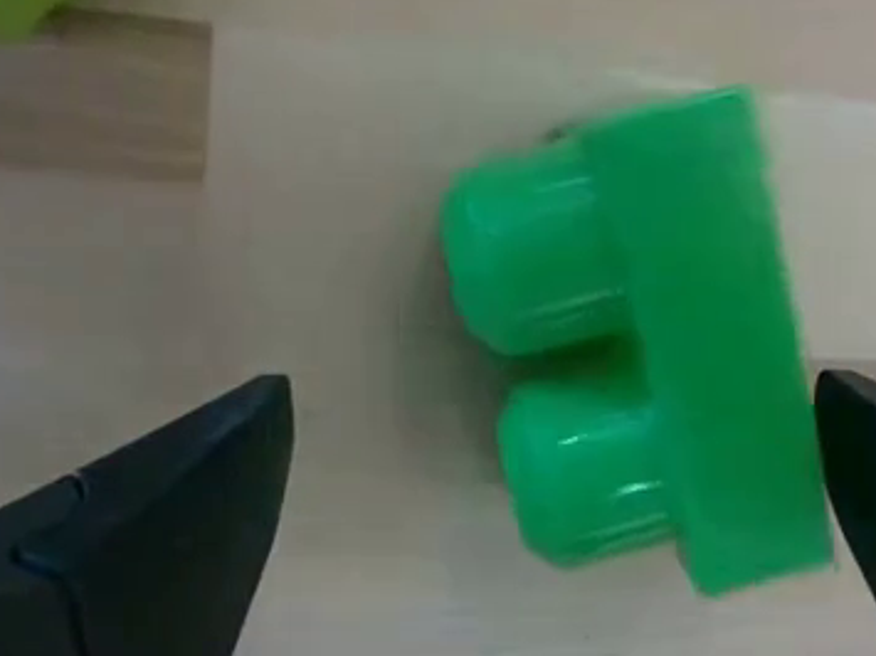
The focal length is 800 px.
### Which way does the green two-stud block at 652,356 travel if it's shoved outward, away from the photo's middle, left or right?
right

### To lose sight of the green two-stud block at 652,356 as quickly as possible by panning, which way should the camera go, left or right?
left

